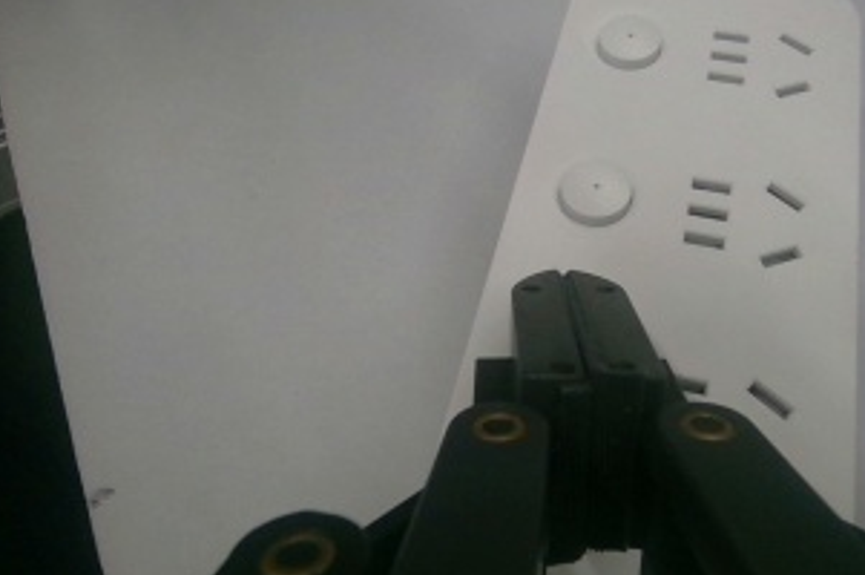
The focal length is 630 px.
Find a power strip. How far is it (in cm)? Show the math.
Location: (685, 194)
Edge pixels: (524, 165), (854, 255)
Size in the image = √((854 − 524)² + (255 − 165)²) = 342 px
Actual size ≈ 6.6 cm
Distance from the camera = focal length × actual size ÷ size in the image = 630 × 6.6 ÷ 342 = 12.2 cm
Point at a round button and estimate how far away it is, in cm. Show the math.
Location: (593, 191)
Edge pixels: (558, 194), (630, 194)
Size in the image = 630 − 558 = 72 px
Actual size ≈ 1.4 cm
Distance from the camera = focal length × actual size ÷ size in the image = 630 × 1.4 ÷ 72 = 12.2 cm
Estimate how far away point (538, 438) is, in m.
0.067
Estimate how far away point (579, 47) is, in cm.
14.5
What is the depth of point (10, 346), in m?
0.212
